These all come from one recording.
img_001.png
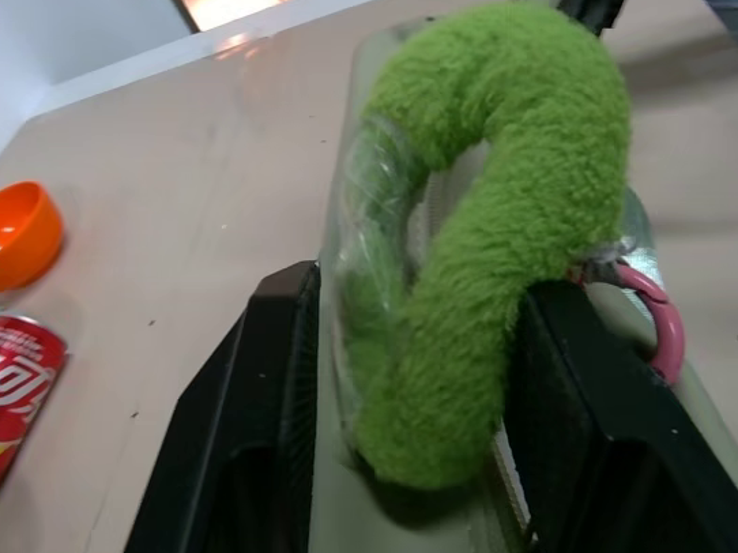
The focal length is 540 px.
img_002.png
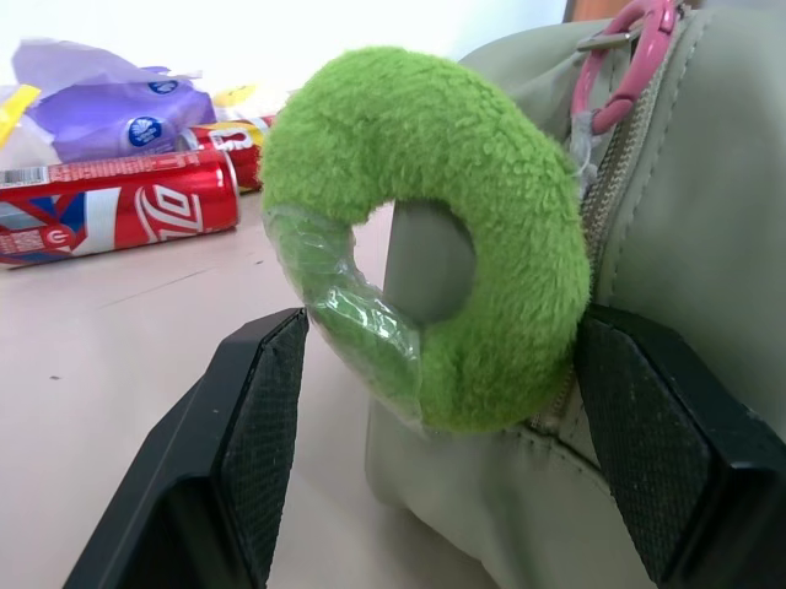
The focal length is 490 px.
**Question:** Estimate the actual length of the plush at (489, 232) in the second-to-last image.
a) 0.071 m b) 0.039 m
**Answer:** a

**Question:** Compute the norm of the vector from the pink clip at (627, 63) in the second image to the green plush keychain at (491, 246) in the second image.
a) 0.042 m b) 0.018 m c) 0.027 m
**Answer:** a

